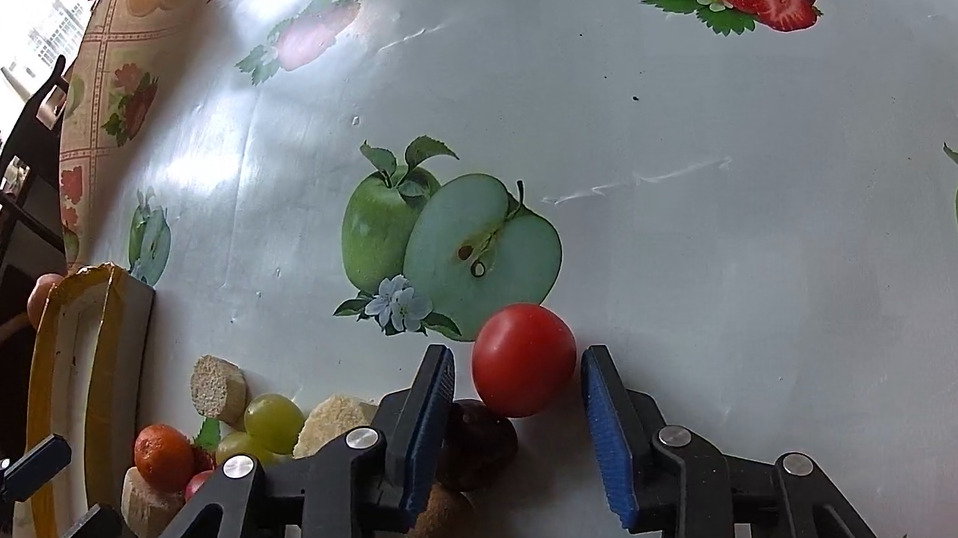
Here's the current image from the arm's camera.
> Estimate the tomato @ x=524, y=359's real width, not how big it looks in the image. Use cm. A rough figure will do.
3 cm
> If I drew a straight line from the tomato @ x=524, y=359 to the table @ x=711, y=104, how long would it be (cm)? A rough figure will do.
12 cm
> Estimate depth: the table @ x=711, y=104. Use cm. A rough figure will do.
14 cm
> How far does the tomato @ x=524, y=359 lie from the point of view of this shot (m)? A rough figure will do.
0.11 m
